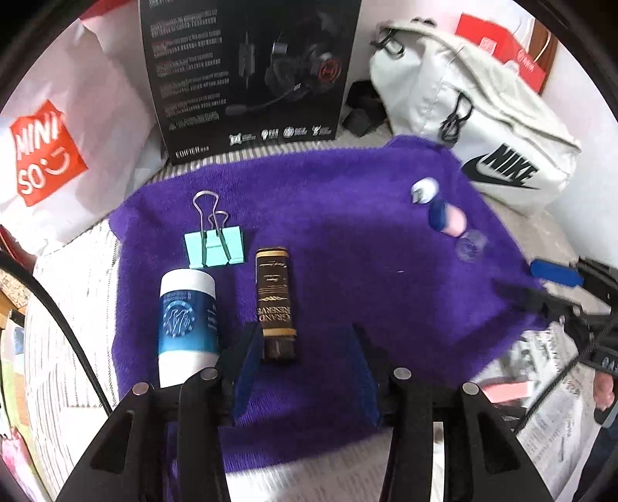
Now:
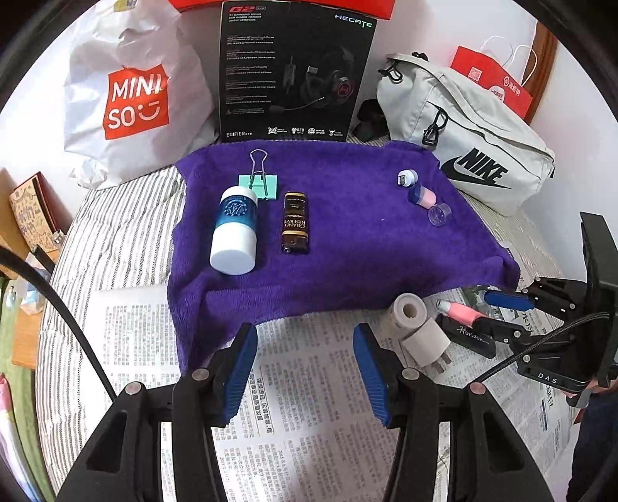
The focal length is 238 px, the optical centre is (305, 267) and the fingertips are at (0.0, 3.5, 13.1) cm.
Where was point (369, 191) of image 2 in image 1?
[376, 222]
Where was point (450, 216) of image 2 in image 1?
[484, 249]
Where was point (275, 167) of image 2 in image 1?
[241, 200]
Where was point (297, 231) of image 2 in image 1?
[278, 329]
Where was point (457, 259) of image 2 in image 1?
[493, 310]
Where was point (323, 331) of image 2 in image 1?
[328, 460]
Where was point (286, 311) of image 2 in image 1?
[278, 459]
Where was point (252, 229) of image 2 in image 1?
[206, 350]
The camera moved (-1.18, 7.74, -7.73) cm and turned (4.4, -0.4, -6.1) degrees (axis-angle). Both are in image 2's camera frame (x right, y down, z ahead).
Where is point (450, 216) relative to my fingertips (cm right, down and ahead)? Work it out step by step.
Match in image 1: (484, 249)
Lens distortion: too large to triangulate
Depth by eye ≈ 25.5 cm
Right of the camera ≈ 18.3 cm
Down from the camera ≈ -6.5 cm
From the fingertips = (right, down, depth) − fingertips = (18.3, -6.5, 25.5) − (0.0, 3.5, 13.1) = (18.3, -10.0, 12.4) cm
Between the fingers? no
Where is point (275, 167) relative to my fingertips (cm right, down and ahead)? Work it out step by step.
Match in image 1: (241, 200)
Lens distortion: too large to triangulate
Depth by eye ≈ 27.4 cm
Right of the camera ≈ -3.7 cm
Down from the camera ≈ -12.5 cm
From the fingertips = (right, down, depth) − fingertips = (-3.7, -12.5, 27.4) − (0.0, 3.5, 13.1) = (-3.7, -16.0, 14.3) cm
Between the fingers? no
